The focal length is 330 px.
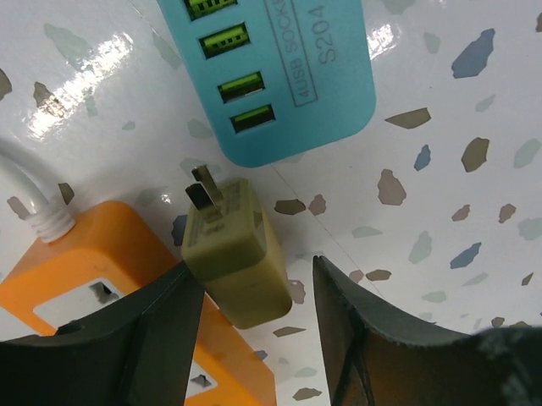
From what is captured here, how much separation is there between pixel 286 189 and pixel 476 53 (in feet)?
0.292

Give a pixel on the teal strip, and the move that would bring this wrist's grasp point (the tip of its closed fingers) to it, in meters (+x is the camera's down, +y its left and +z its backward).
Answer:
(279, 93), offset (-0.056, -0.009, 0.056)

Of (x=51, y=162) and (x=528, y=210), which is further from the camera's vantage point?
(x=528, y=210)

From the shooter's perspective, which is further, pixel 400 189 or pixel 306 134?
pixel 400 189

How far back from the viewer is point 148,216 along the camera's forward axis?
0.143 m

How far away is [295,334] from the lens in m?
0.194

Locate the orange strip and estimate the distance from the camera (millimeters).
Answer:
(84, 280), 117 millimeters

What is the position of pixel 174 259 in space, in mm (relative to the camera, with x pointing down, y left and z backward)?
(25, 48, -156)

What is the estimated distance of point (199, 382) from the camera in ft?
0.510

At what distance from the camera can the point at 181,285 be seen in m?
0.109

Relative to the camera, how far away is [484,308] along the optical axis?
0.659 ft

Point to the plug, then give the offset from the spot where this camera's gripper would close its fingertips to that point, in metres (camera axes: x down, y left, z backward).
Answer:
(233, 258), offset (-0.007, 0.006, 0.039)

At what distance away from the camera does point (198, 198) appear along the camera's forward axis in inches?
4.72

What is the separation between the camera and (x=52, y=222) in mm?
124

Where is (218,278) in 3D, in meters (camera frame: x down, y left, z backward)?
(0.025, 0.020, -0.114)

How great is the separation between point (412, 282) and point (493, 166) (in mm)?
73

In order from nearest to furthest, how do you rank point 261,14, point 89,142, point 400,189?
point 261,14
point 89,142
point 400,189

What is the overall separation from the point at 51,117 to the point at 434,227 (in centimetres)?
17.1

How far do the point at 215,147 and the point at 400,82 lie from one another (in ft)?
0.249

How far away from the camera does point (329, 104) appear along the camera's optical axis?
0.312 ft
